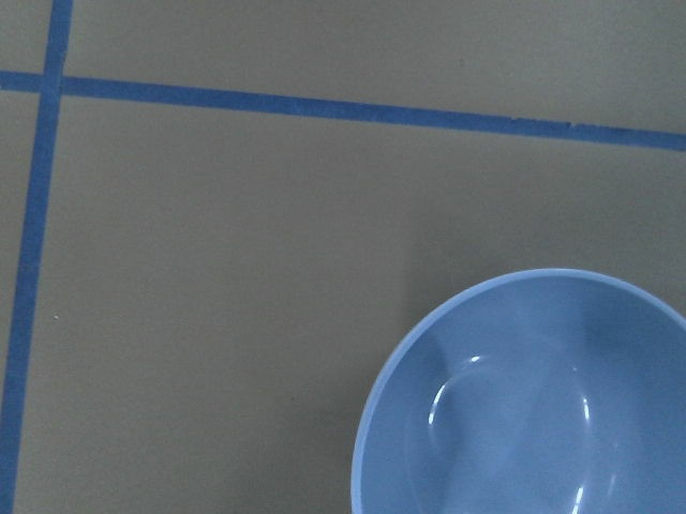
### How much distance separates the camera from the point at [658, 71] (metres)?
0.289

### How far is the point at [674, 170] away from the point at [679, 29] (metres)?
0.086

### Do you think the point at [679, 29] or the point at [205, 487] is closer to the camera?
point at [205, 487]

